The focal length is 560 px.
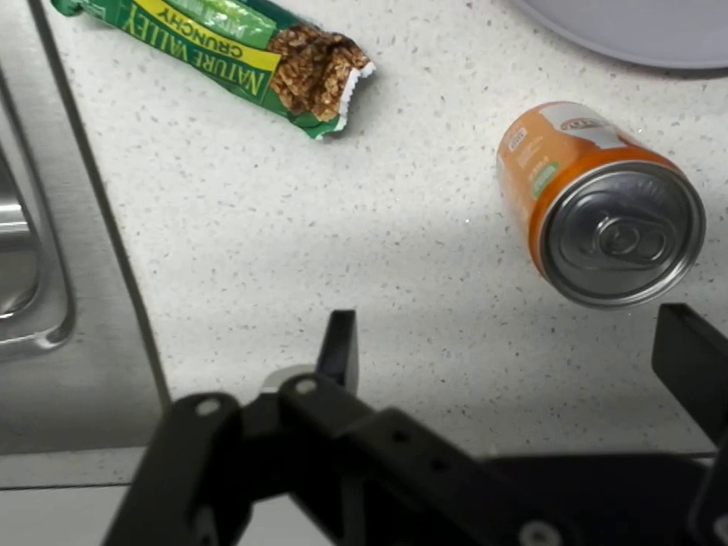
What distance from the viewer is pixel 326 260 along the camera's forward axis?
304 mm

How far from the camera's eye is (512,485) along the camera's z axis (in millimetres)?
78

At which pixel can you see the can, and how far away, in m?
(618, 227), 0.176 m

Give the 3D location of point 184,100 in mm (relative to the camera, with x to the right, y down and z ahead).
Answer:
(-86, -83, 275)

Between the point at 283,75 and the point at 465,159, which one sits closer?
the point at 283,75

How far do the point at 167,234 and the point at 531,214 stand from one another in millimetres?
204

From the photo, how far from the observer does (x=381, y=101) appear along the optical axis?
26.4 cm

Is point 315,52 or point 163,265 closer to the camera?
point 315,52

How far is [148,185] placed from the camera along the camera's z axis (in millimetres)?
296

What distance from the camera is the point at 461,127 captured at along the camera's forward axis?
0.265 meters

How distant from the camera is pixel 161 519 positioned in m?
0.084

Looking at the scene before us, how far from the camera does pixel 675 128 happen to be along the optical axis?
0.255 metres

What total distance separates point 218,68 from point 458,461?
0.696 ft

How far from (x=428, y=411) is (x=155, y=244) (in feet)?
0.610

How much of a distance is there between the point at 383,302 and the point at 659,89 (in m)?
0.173

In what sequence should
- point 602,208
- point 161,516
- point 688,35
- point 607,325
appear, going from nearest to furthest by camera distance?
point 161,516 < point 602,208 < point 688,35 < point 607,325

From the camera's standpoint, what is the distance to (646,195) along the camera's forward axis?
17.2 cm

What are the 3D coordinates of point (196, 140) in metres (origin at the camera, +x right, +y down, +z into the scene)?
(-0.082, -0.066, 0.283)
